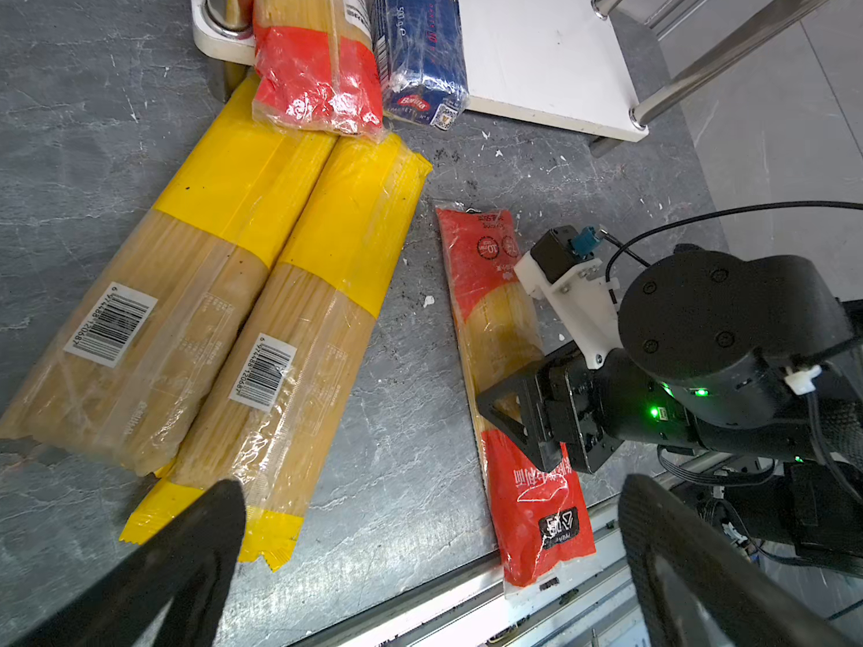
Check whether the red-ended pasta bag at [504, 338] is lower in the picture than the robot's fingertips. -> no
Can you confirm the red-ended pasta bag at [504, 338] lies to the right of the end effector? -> yes
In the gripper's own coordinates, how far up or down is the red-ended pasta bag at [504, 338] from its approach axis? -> down 9.6 centimetres
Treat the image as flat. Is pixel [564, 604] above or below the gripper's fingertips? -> below
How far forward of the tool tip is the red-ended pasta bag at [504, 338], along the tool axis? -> 21.0 centimetres
